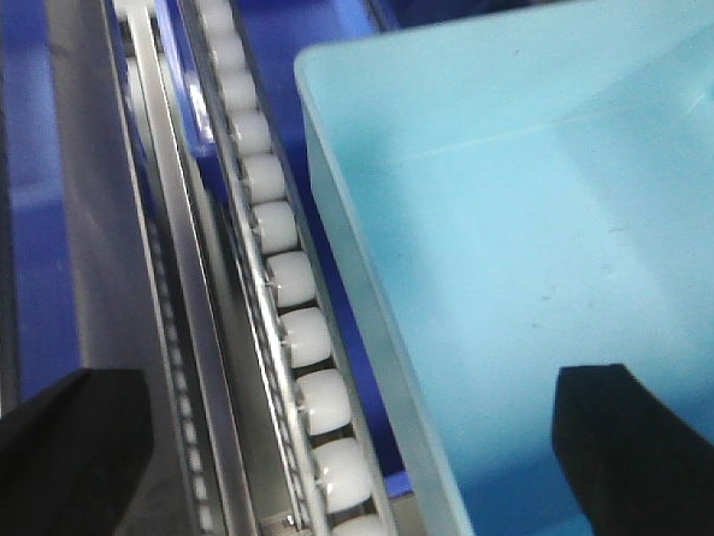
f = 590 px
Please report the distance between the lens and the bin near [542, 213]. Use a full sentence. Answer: The camera sees the bin near [542, 213] at a depth of 35.1 centimetres.
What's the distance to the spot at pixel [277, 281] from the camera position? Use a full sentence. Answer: The range from the camera to the spot at pixel [277, 281] is 31.9 centimetres.
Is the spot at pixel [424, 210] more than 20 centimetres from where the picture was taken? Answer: yes
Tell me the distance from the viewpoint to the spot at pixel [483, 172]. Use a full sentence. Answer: Along the camera's viewing axis, the spot at pixel [483, 172] is 35.9 centimetres out.
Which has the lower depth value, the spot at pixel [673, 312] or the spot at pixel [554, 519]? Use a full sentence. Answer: Weighing the spot at pixel [673, 312] against the spot at pixel [554, 519] for camera distance, the nearer is the spot at pixel [554, 519].
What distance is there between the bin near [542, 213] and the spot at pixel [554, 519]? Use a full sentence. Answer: The actual distance between the bin near [542, 213] and the spot at pixel [554, 519] is close to 16.2 centimetres.
